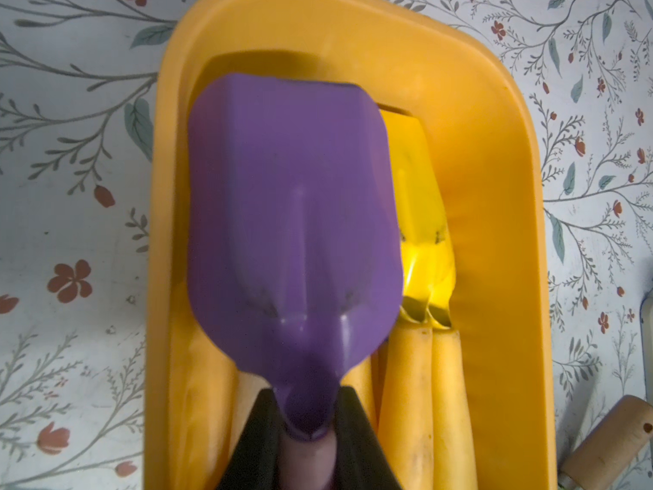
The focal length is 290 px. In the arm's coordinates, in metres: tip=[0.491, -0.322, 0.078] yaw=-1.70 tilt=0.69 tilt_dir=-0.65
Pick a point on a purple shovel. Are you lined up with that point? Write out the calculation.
Purple shovel: at (293, 213)
Where the gripper would land if lowered straight down: (302, 402)
Offset right in the picture ≈ -0.008 m
Offset up in the picture ≈ 0.055 m
Picture right, in the arm's axes = (cos(yaw), sin(yaw)) = (cos(-1.70), sin(-1.70)) = (-0.129, -0.992)
Picture up, in the arm's axes = (-sin(yaw), cos(yaw)) = (0.992, -0.129)
Move = offset right × picture right + offset up × picture up = -0.008 × (-0.129, -0.992) + 0.055 × (0.992, -0.129) = (0.056, 0.001) m
Target = tip + move = (0.491, -0.322) + (0.056, 0.001) = (0.547, -0.321) m
Length of the move = √(0.056² + 0.001²) = 0.056 m
Lined up (within 0.02 m)? 0.056 ≥ 0.02, so no
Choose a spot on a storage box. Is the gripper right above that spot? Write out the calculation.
Storage box: at (484, 195)
Where the gripper would land if lowered straight down: (302, 402)
Offset right in the picture ≈ 0.108 m
Offset up in the picture ≈ 0.078 m
Picture right, in the arm's axes = (cos(yaw), sin(yaw)) = (cos(-1.70), sin(-1.70)) = (-0.129, -0.992)
Picture up, in the arm's axes = (-sin(yaw), cos(yaw)) = (0.992, -0.129)
Move = offset right × picture right + offset up × picture up = 0.108 × (-0.129, -0.992) + 0.078 × (0.992, -0.129) = (0.063, -0.117) m
Target = tip + move = (0.491, -0.322) + (0.063, -0.117) = (0.554, -0.439) m
Length of the move = √(0.063² + (-0.117)²) = 0.133 m
Lined up (within 0.02 m)? 0.133 ≥ 0.02, so no
